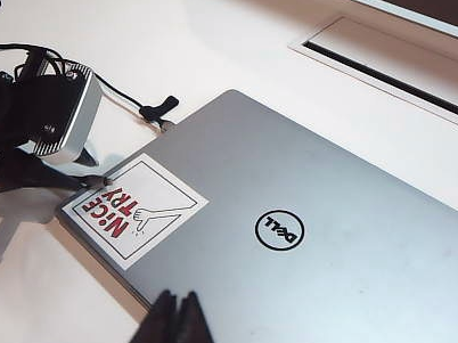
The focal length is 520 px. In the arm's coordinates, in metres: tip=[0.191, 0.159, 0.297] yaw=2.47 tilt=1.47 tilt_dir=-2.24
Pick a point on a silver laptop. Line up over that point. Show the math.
Silver laptop: at (328, 270)
Where the gripper would land: below the image
Gap right in the image ≈ 0.082 m
Gap up in the image ≈ 0.189 m
Image right, in the arm's axes = (cos(yaw), sin(yaw)) = (cos(2.47), sin(2.47)) = (-0.783, 0.622)
Image up, in the arm's axes = (-sin(yaw), cos(yaw)) = (-0.622, -0.783)
Move = gap right × image right + gap up × image up = 0.082 × (-0.783, 0.622) + 0.189 × (-0.622, -0.783) = (-0.182, -0.097) m
New position = tip + move = (0.191, 0.159) + (-0.182, -0.097) = (0.009, 0.062) m
Length of the move = √((-0.182)² + (-0.097)²) = 0.206 m
Lined up before the move (within 0.02 m)? 0.206 ≥ 0.02, so no
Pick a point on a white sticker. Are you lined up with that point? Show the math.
White sticker: at (128, 217)
Where the gripper would land: below the image
Gap right in the image ≈ -0.080 m
Gap up in the image ≈ 0.240 m
Image right, in the arm's axes = (cos(yaw), sin(yaw)) = (cos(2.47), sin(2.47)) = (-0.783, 0.622)
Image up, in the arm's axes = (-sin(yaw), cos(yaw)) = (-0.622, -0.783)
Move = gap right × image right + gap up × image up = -0.080 × (-0.783, 0.622) + 0.240 × (-0.622, -0.783) = (-0.087, -0.238) m
New position = tip + move = (0.191, 0.159) + (-0.087, -0.238) = (0.104, -0.079) m
Length of the move = √((-0.087)² + (-0.238)²) = 0.253 m
Lined up (within 0.02 m)? 0.253 ≥ 0.02, so no
